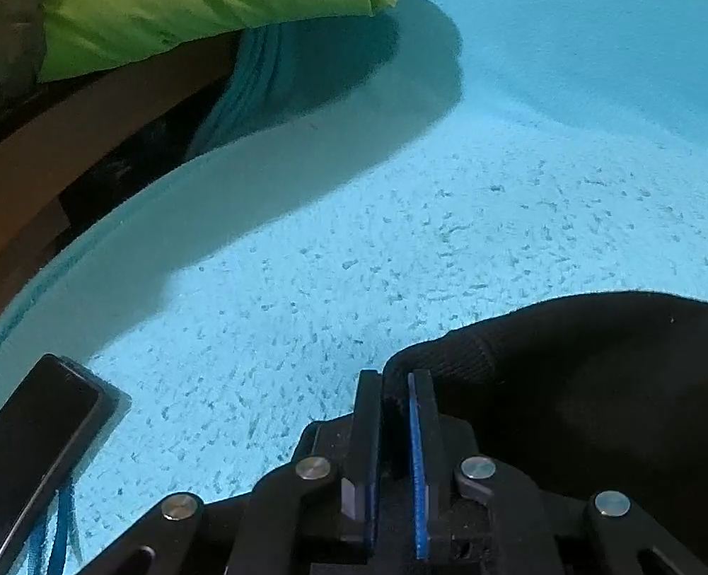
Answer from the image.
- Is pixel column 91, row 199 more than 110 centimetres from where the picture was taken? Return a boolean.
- false
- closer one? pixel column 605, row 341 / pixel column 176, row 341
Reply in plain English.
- In the comparison between pixel column 605, row 341 and pixel column 176, row 341, the closer to the camera is pixel column 605, row 341.
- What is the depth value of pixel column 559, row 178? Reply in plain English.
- The estimated depth of pixel column 559, row 178 from the camera is 30.6 centimetres.
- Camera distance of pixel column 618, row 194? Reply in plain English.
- Pixel column 618, row 194 lies at roughly 28.0 centimetres from the camera.
